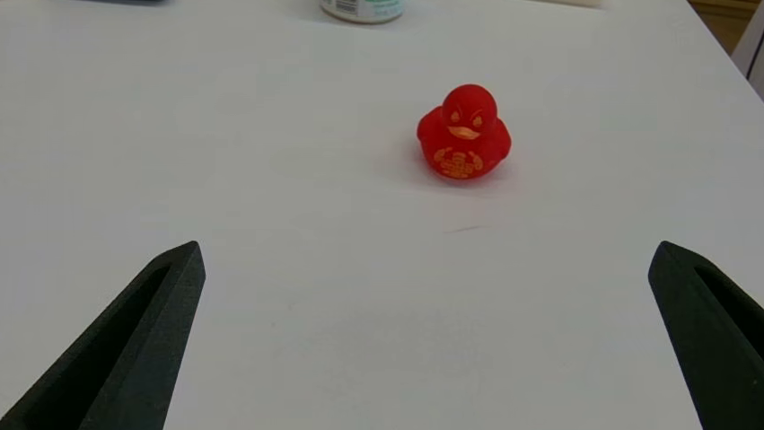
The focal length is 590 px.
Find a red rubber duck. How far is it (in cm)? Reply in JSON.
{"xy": [463, 136], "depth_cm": 33.2}
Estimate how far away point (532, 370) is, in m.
0.266
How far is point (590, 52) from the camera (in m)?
0.489
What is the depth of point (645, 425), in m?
0.249
